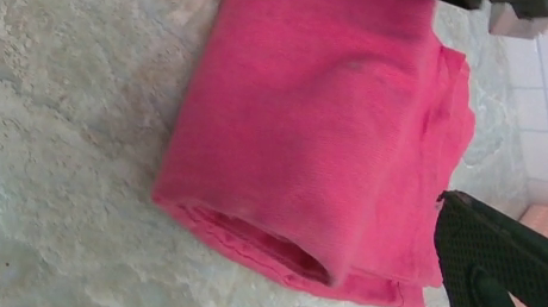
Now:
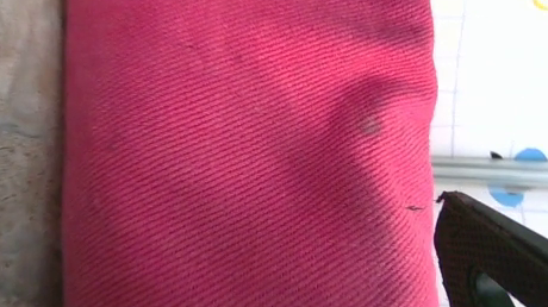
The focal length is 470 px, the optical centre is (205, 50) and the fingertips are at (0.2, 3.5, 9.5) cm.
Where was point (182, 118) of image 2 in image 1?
[250, 41]
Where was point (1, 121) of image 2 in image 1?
[177, 34]
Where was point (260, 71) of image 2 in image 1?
[299, 31]
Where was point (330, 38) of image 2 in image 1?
[346, 27]
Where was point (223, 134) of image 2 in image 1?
[267, 51]
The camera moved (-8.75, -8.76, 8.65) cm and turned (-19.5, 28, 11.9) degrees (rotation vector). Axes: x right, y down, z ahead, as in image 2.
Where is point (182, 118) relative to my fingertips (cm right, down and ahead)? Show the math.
In image 1: (250, 41)
Lens distortion: small
With the camera's turn undone = (250, 41) rotated by (19.5, -28, -11.9) degrees = (-19, -121)
Shift in y = -121 - 118 = -239 px
Pixels from centre = -121 - 50 = -171 px
Depth = (focal length * move down - pixels from centre * move ahead) / shift = (470 * (-8.76) - (-171) * 8.65) / (-239) = (-4117.2 - (-1479.15)) / (-239) = -2638.05 / (-239) = 11.0 cm
Right of the camera = (x - centre x) * depth / focal length = (182 - 205) * 11.0 / 470 = -0.5 cm
Down from the camera = (y - centre y) * depth / focal length = (118 - 50) * 11.0 / 470 = 1.6 cm
From the fingertips = (right, down, depth) - fingertips = (-0.5, 1.6, 11.0) - (0.2, 3.5, 9.5) = (-0.7, -1.9, 1.5) cm
Between the fingers? no
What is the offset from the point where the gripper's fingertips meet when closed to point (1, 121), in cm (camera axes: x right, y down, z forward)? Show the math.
In image 1: (177, 34)
Lens distortion: small
With the camera's turn undone = (177, 34) rotated by (19.5, -28, -11.9) degrees = (-120, -119)
Shift in y = -119 - 121 = -240 px
Pixels from centre = -119 - 50 = -169 px
Depth = (focal length * move down - pixels from centre * move ahead) / shift = (470 * (-8.76) - (-169) * 8.65) / (-240) = (-4117.2 - (-1461.85)) / (-240) = -2655.35 / (-240) = 11.1 cm
Right of the camera = (x - centre x) * depth / focal length = (1 - 205) * 11.1 / 470 = -4.8 cm
Down from the camera = (y - centre y) * depth / focal length = (121 - 50) * 11.1 / 470 = 1.7 cm
From the fingertips = (right, down, depth) - fingertips = (-4.8, 1.7, 11.1) - (0.2, 3.5, 9.5) = (-5.0, -1.8, 1.6) cm
Between the fingers? no
